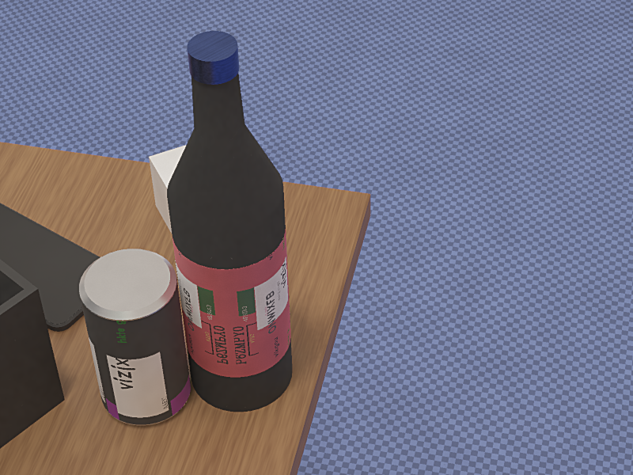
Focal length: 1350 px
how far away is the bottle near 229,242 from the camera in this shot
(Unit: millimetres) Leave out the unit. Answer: 861
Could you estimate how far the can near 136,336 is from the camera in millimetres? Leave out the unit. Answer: 904
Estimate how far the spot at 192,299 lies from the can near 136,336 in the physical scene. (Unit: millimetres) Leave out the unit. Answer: 45
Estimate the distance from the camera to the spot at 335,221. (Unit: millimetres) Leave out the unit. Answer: 1123
